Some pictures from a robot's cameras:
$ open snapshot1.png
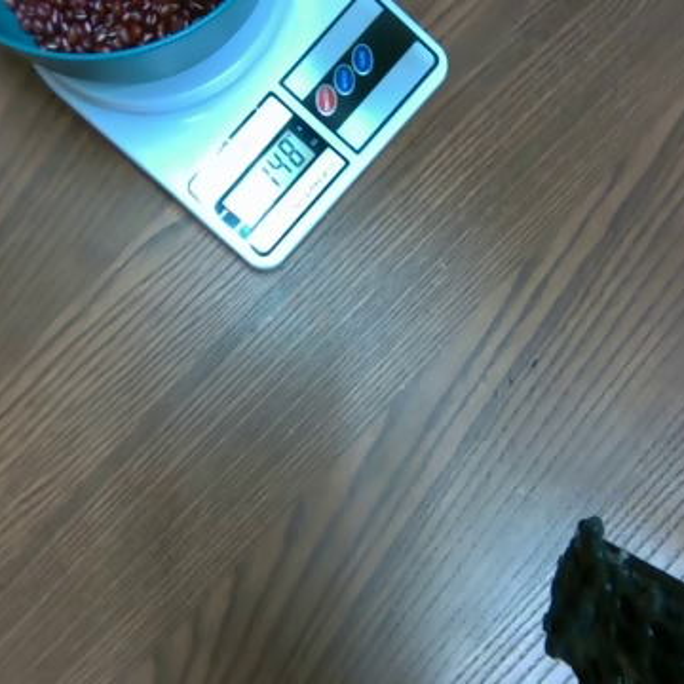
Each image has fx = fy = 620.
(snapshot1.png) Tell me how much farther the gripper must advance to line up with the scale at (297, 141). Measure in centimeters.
Around 26 cm to go.

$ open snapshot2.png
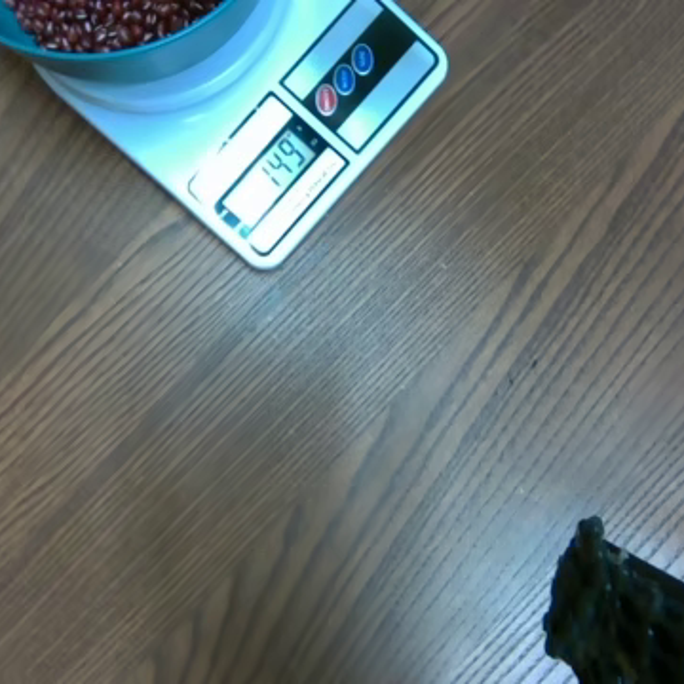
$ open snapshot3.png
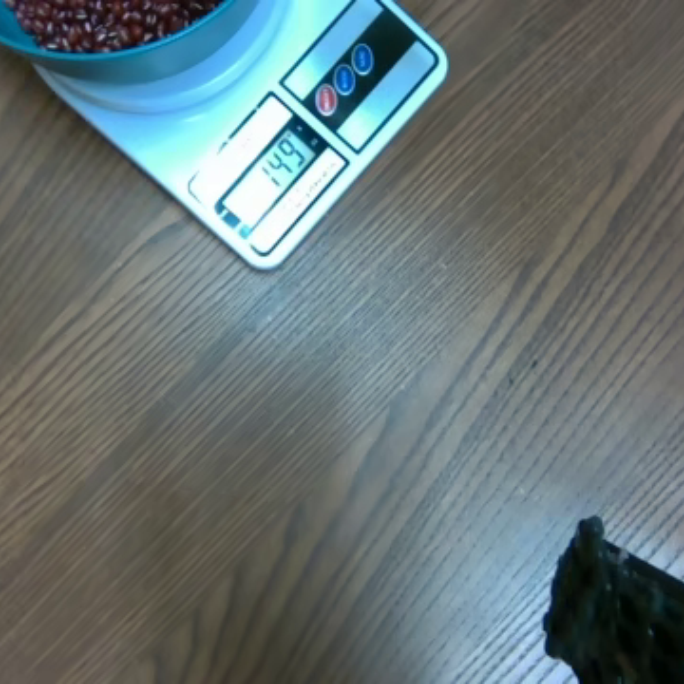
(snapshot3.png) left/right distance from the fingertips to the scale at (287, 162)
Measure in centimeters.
It's 1 cm right.

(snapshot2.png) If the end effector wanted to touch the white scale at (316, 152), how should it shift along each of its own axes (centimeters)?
I'd say 2 cm right, 2 cm up and 26 cm forward.

